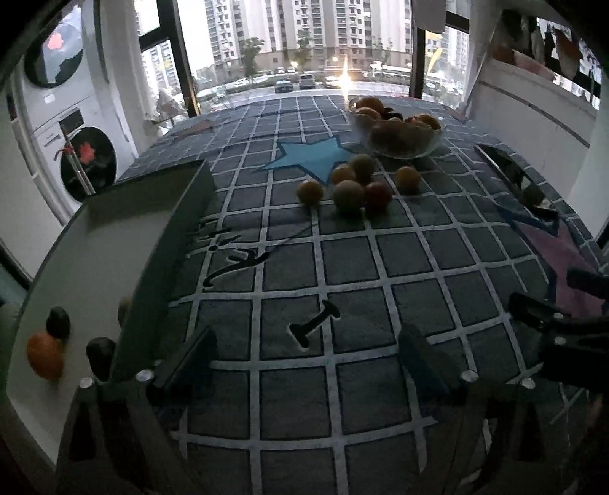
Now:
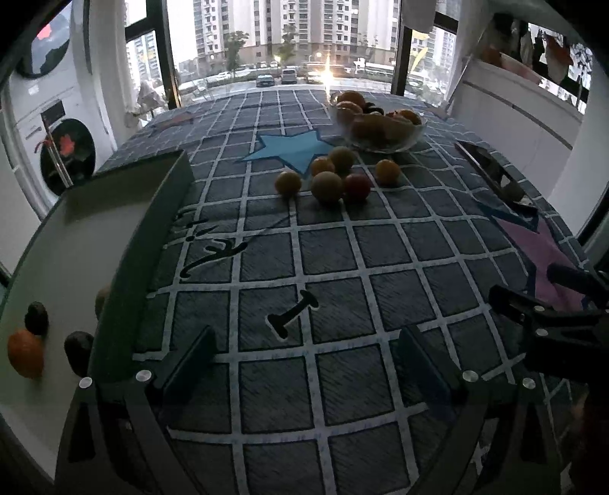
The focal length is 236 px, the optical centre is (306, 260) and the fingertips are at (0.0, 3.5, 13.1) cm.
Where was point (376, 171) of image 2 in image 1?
[397, 178]
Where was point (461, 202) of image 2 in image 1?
[481, 209]
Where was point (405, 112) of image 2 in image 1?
[424, 117]
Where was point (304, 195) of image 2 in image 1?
[326, 204]
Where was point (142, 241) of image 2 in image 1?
[165, 250]
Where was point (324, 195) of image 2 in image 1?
[346, 204]
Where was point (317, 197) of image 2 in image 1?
[339, 206]
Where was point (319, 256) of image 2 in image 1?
[341, 266]
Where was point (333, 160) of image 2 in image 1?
[354, 167]
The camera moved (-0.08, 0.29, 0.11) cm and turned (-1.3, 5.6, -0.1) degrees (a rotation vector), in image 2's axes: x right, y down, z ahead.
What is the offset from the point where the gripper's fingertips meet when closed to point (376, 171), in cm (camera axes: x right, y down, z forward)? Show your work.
Same point in image 1: (397, 178)
Lens distortion: too large to triangulate
Estimated depth ~ 20.4 cm
Right of the camera ~ 6.6 cm
Down from the camera ~ -8.4 cm
Offset = (right, down, depth) - fingertips = (6.6, -8.4, 20.4) - (0.0, 3.5, 13.1) = (6.6, -11.9, 7.3) cm
Between the fingers? no
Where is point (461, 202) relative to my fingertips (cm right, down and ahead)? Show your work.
Same point in image 1: (481, 209)
Lens distortion: too large to triangulate
Estimated depth ~ 19.3 cm
Right of the camera ~ 15.4 cm
Down from the camera ~ -5.8 cm
Offset = (right, down, depth) - fingertips = (15.4, -5.8, 19.3) - (0.0, 3.5, 13.1) = (15.4, -9.3, 6.2) cm
Between the fingers? no
